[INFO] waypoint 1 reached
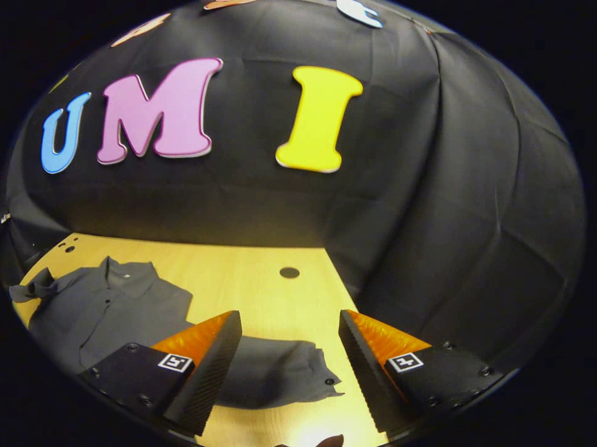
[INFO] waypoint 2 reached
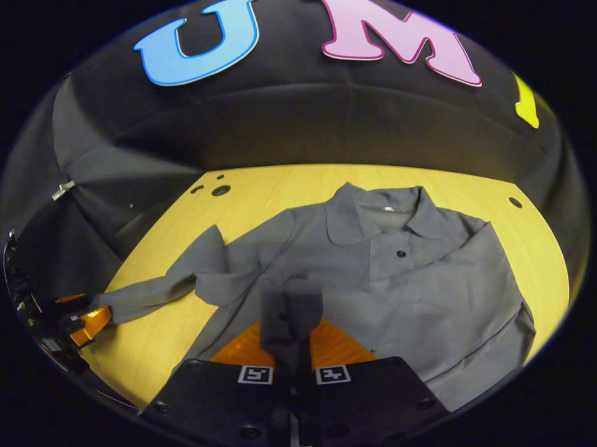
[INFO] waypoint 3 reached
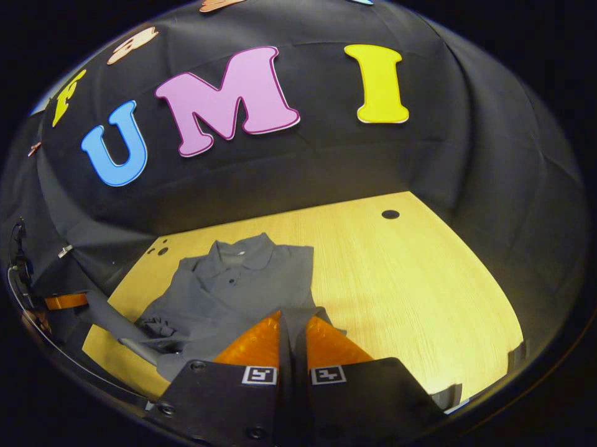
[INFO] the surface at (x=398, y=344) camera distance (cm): 23
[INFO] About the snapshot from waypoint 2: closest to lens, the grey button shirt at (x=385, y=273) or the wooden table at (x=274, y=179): grey button shirt
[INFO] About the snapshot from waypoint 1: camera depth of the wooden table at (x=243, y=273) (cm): 49
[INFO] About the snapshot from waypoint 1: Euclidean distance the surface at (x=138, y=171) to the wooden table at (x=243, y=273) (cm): 43
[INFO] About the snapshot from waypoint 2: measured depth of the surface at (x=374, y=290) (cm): 23
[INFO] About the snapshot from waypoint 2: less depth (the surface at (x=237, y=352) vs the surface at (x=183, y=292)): surface at (x=237, y=352)
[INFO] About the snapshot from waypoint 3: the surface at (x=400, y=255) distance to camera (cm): 41
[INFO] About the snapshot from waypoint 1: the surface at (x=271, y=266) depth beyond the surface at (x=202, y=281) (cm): 11
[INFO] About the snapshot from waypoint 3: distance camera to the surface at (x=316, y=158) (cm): 56
